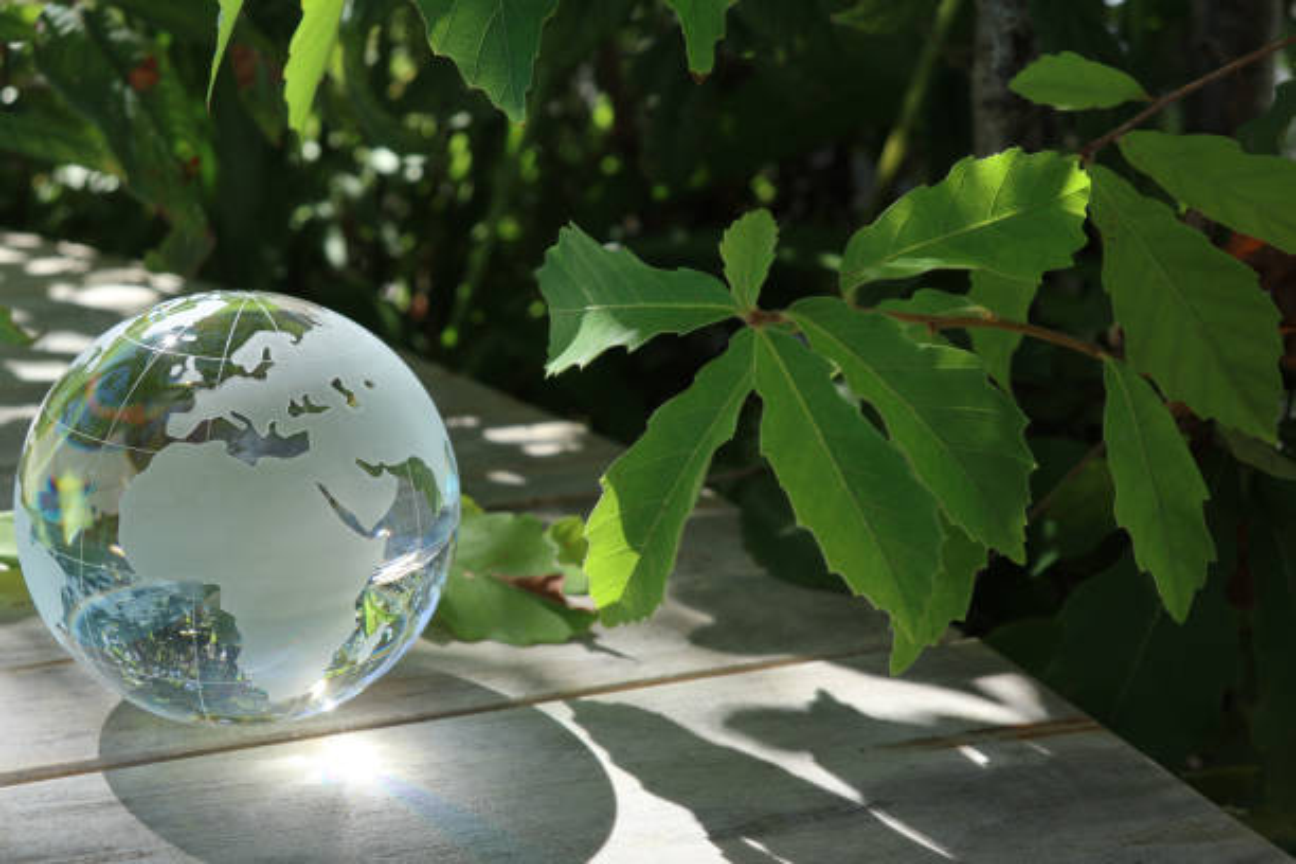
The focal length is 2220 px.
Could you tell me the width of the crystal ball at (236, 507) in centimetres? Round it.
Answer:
8 centimeters
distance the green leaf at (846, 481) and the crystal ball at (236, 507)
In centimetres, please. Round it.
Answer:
11 centimeters
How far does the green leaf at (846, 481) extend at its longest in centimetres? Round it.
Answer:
6 centimeters
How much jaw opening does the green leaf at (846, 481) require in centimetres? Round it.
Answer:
2 centimeters
